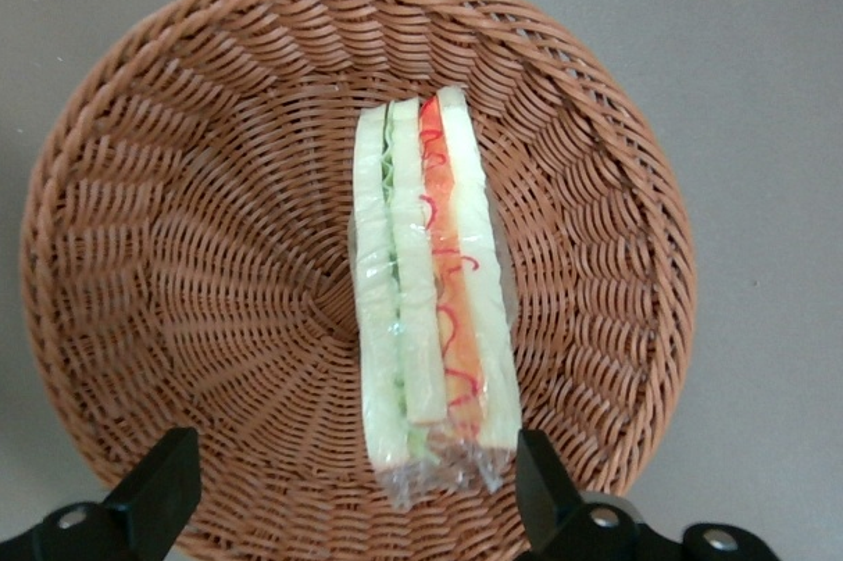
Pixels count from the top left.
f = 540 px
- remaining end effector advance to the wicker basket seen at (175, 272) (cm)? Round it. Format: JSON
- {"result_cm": 12}
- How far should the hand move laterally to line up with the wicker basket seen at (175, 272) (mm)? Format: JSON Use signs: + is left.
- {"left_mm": 104}
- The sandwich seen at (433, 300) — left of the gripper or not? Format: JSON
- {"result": false}
